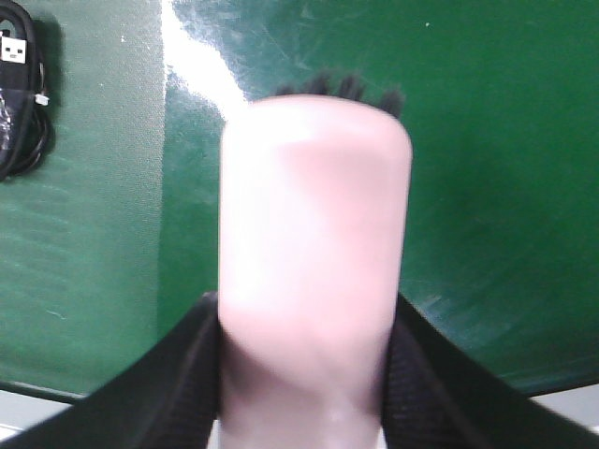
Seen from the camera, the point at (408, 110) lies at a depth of 0.25 metres.
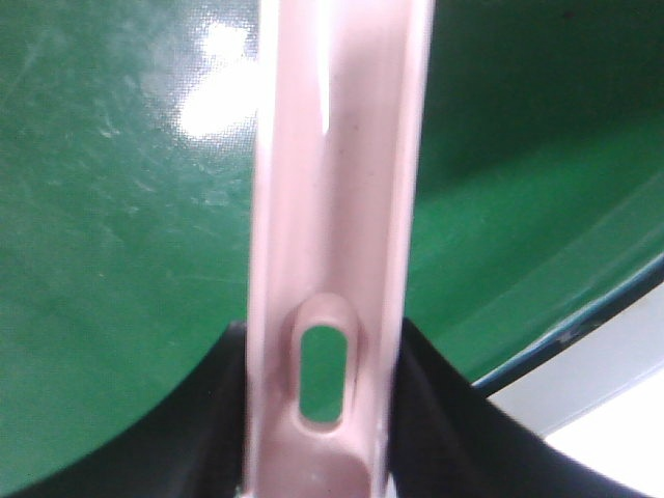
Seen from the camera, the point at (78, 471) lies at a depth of 0.07 metres.
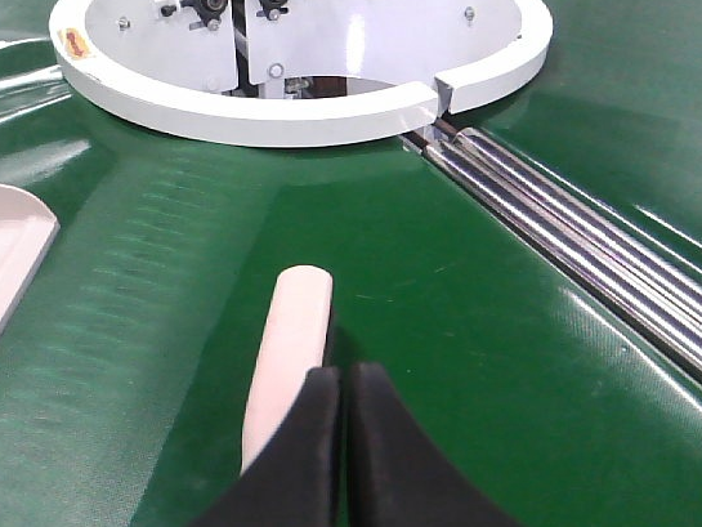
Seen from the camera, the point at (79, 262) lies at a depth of 0.50 metres.
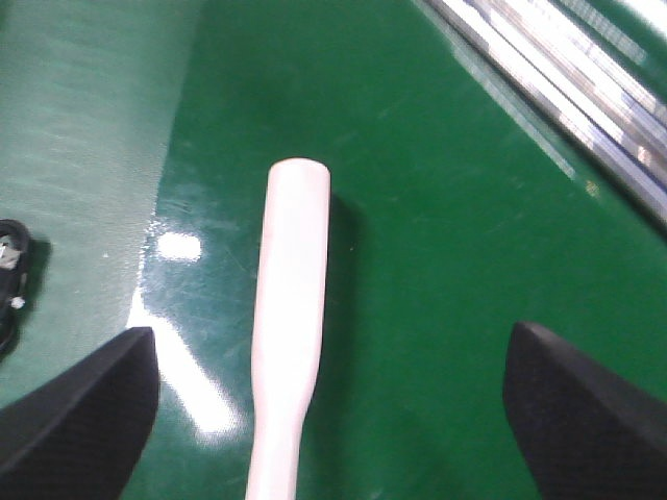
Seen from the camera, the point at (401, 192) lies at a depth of 0.37 metres.
